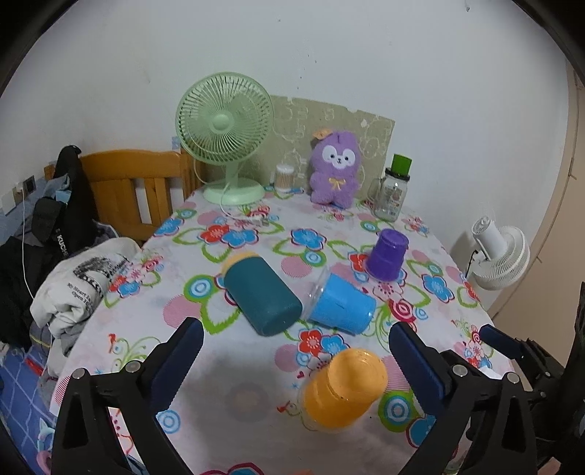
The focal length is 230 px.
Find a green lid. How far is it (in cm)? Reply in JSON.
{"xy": [401, 164], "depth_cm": 50.2}
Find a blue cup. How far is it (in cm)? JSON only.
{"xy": [336, 304], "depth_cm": 25.4}
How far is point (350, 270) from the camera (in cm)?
39.2
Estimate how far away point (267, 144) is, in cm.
61.3
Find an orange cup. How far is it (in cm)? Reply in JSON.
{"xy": [344, 390], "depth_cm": 14.6}
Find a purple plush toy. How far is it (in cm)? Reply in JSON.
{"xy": [336, 159], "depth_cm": 55.7}
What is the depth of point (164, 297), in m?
0.287
